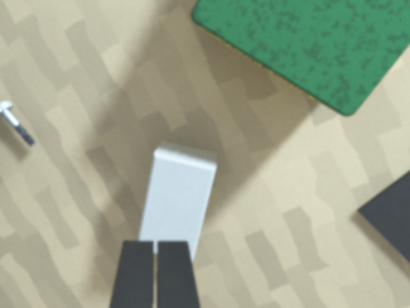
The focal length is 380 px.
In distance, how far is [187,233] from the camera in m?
0.157

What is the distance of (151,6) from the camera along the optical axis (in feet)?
0.515

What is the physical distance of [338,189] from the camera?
173 millimetres

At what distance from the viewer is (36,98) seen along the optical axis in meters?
0.169

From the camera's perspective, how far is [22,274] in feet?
0.640

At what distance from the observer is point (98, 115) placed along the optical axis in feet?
0.558

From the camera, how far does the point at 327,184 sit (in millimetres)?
173

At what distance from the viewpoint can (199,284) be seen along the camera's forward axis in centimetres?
19.0
